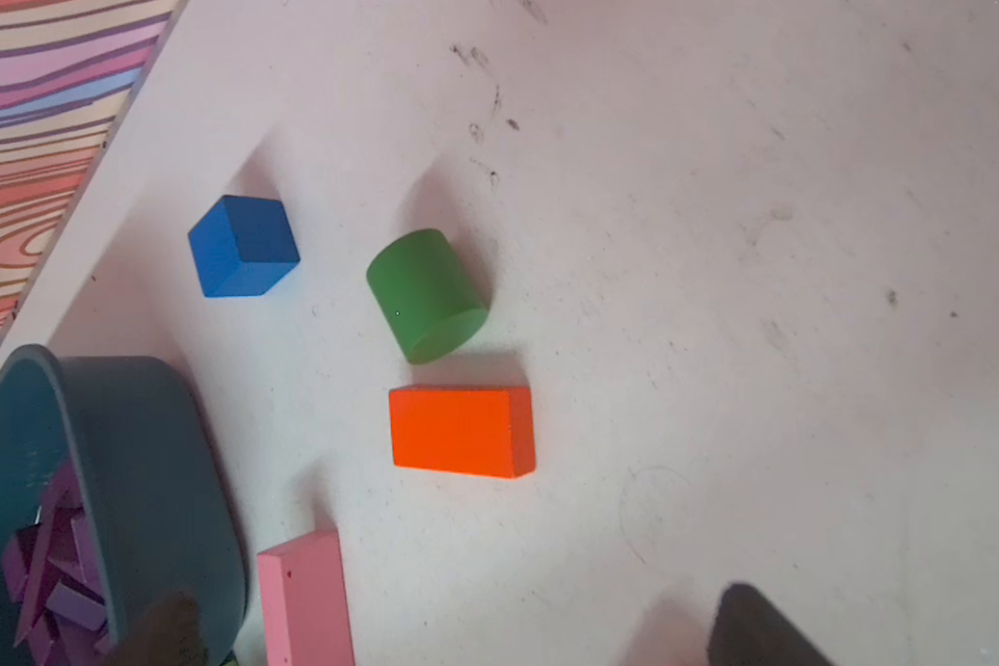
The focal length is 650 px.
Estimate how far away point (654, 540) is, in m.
0.183
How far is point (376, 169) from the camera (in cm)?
25.2
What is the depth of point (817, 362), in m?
0.159
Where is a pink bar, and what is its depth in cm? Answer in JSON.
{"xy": [298, 571], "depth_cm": 24.4}
